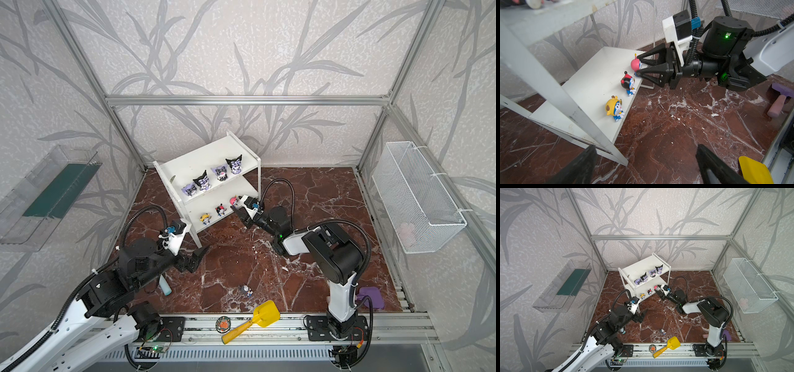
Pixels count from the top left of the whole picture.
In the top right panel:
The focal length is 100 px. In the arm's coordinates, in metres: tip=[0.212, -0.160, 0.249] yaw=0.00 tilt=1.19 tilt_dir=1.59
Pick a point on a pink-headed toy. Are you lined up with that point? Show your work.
Pink-headed toy: pixel (635, 63)
Where the gripper would land if lowered straight down: (650, 176)
Gap right in the image ≈ -0.026 m
Gap up in the image ≈ 0.189 m
Image right, in the arm's axes = (cos(yaw), sin(yaw)) = (cos(0.00), sin(0.00)) = (1.000, 0.000)
Image up, in the arm's axes = (-sin(yaw), cos(yaw)) = (0.000, 1.000)
Move = gap right * image right + gap up * image up = -0.026 * (1.000, 0.000) + 0.189 * (0.000, 1.000) = (-0.026, 0.189) m
Goal = tip + move = (0.212, -0.160) + (-0.026, 0.189) = (0.186, 0.029) m
Distance to move = sqrt((-0.026)^2 + 0.189^2) = 0.191 m
Lined up (within 0.02 m)? 0.191 >= 0.02, so no
